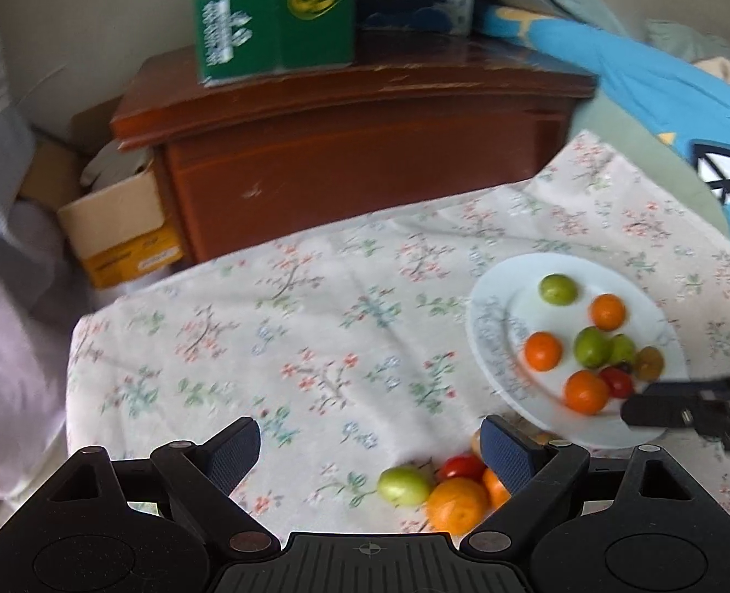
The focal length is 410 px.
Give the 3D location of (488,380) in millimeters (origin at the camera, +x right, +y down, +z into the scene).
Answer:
(91, 61, 286)

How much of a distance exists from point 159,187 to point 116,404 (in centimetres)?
18.0

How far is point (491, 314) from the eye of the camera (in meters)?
0.320

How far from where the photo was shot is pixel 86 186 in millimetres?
505

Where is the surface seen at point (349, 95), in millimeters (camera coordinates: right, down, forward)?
(-13, -160, 297)

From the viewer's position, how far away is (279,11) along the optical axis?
0.235 meters

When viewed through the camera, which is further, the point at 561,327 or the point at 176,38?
the point at 176,38

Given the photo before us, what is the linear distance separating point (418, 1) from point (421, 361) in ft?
1.608

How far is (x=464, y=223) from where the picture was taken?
42.6 centimetres

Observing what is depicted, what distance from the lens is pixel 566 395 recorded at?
0.256 m

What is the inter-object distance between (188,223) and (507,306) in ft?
0.936

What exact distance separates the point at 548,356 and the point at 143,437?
0.973ft

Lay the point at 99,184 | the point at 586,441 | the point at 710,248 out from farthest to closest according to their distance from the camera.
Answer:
the point at 99,184 → the point at 710,248 → the point at 586,441

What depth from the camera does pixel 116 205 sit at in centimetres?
39.6

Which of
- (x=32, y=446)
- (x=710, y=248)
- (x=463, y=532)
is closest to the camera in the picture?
(x=463, y=532)

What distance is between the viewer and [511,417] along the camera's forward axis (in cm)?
26.3

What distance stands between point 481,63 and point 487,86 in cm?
2.5

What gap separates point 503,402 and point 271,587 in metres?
0.256

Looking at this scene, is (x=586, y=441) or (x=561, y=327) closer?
(x=586, y=441)

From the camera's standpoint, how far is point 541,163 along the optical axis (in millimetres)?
461

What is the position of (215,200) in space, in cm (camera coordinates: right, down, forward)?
(-12.7, -8.3, 32.6)

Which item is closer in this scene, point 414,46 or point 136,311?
point 136,311

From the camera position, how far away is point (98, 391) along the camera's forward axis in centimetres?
26.9
